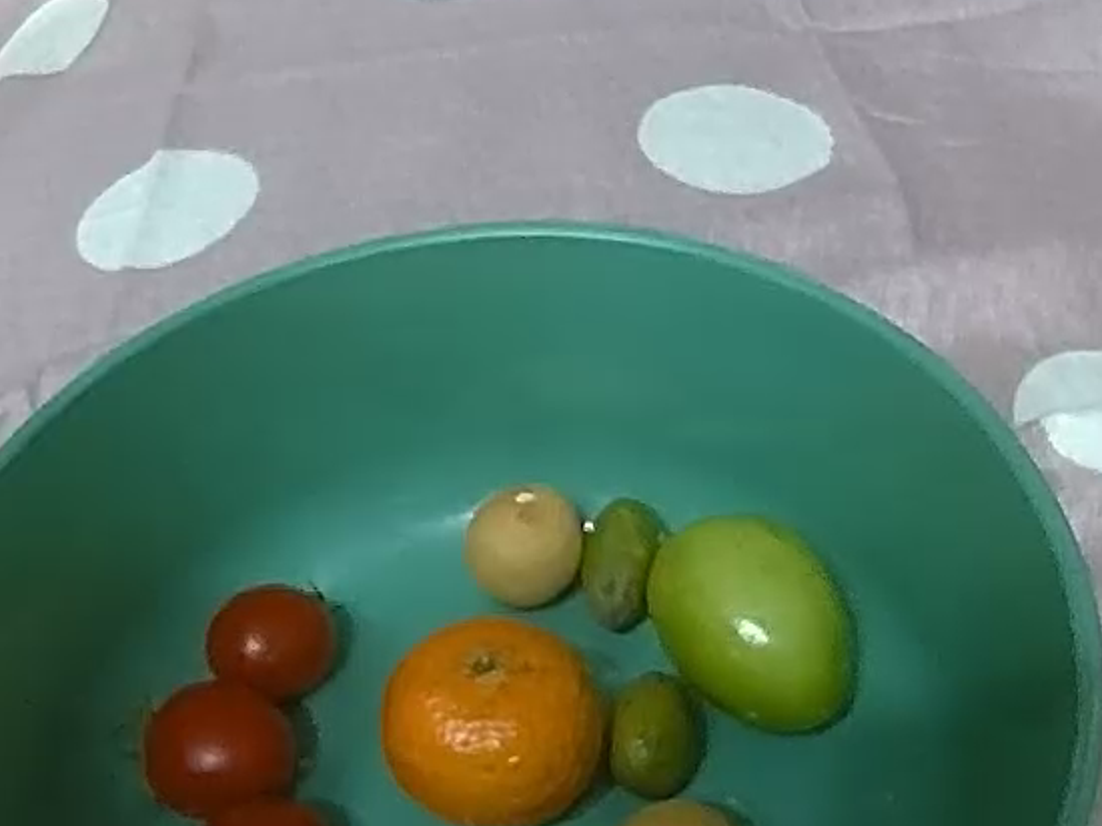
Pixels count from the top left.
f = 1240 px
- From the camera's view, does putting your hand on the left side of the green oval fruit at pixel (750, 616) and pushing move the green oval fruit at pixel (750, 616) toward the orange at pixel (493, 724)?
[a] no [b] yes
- a
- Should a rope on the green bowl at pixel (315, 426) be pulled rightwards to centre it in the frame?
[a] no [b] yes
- b
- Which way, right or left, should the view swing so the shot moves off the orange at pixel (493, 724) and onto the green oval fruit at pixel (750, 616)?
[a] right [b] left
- a
